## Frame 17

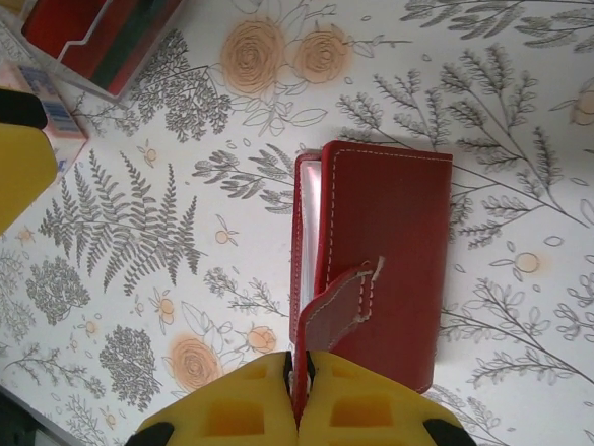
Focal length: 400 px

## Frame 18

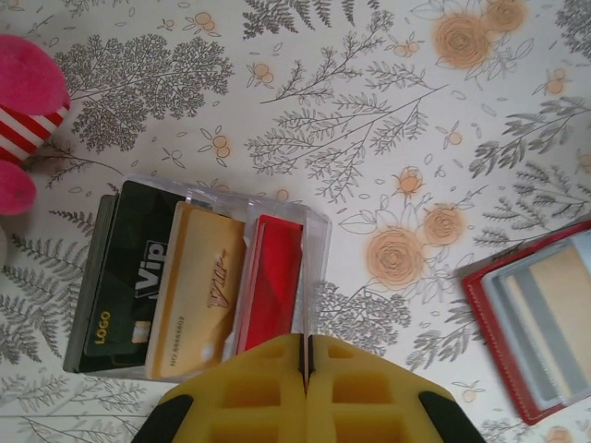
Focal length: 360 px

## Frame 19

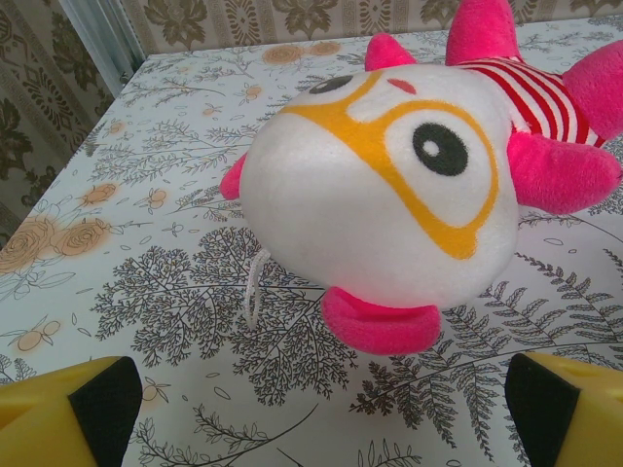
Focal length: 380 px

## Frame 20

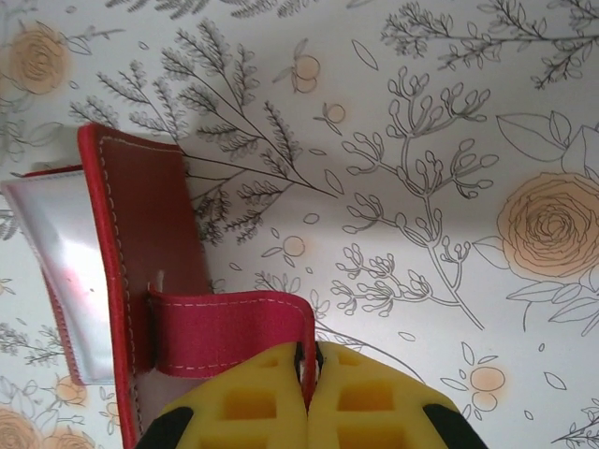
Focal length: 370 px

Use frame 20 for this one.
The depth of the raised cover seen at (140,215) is 10.4 cm.
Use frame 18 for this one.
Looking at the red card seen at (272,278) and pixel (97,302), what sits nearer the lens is pixel (97,302).
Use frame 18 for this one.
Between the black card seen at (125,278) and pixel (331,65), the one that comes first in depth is the black card seen at (125,278).
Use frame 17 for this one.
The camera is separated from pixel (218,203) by 23.7 cm.
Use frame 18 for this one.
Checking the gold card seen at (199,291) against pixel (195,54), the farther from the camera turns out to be pixel (195,54).
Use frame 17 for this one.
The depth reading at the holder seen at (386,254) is 14.3 cm.
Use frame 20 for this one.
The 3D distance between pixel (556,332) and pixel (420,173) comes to 7.9 cm.
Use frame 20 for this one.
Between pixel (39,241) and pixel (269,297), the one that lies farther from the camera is pixel (39,241).
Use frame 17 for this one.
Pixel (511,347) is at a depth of 18.0 cm.
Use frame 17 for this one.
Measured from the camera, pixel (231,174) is 23.2 cm away.
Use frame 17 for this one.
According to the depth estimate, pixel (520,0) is 16.5 cm from the camera.
